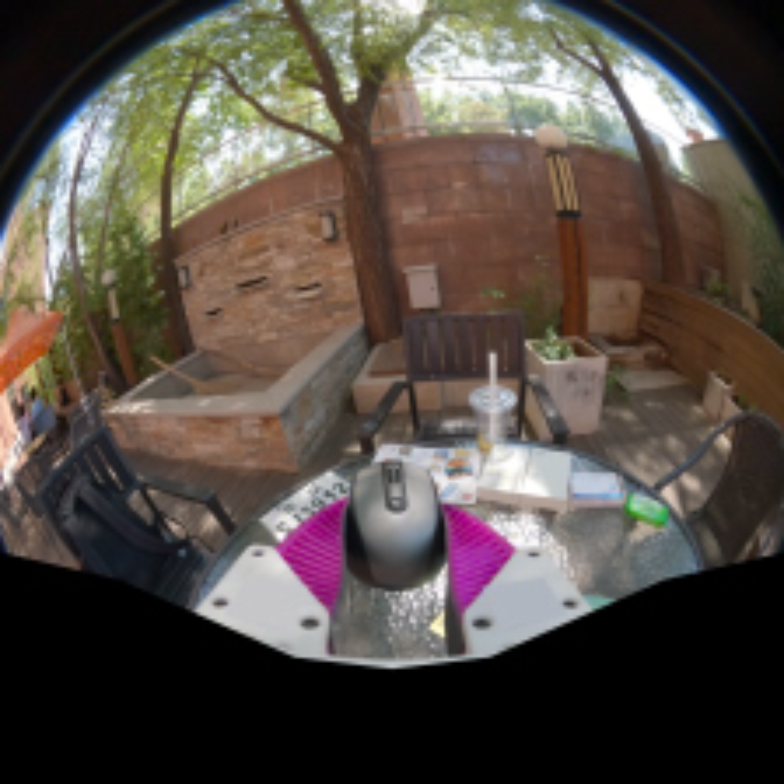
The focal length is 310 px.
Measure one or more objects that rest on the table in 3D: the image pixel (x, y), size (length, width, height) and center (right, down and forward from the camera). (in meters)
open book: [533, 477]; [0.153, 0.115, 0.028]; [0.225, 0.145, 0.467] m

